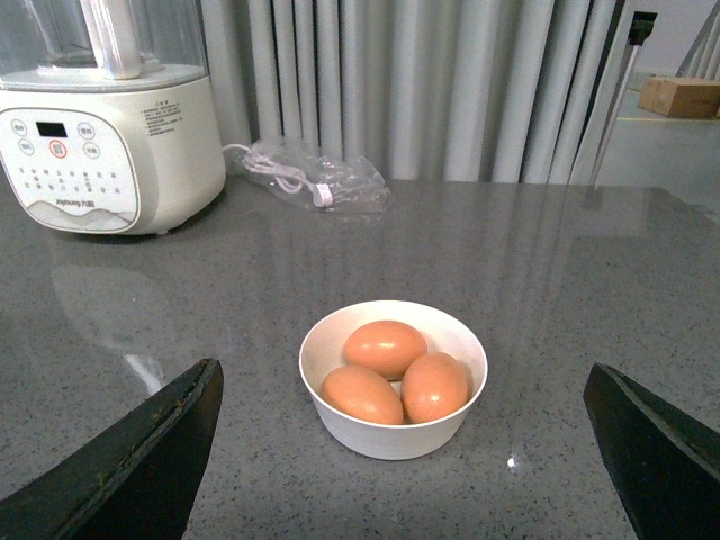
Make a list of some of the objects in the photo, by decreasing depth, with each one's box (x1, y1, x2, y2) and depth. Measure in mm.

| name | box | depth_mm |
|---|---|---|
| white power cable | [222, 143, 333, 208] | 664 |
| clear plastic bag | [225, 137, 393, 213] | 655 |
| white kitchen appliance | [0, 0, 225, 234] | 435 |
| white bowl | [299, 300, 487, 460] | 309 |
| brown egg | [343, 321, 428, 380] | 303 |
| brown egg | [402, 352, 469, 423] | 268 |
| brown egg | [320, 366, 404, 425] | 266 |

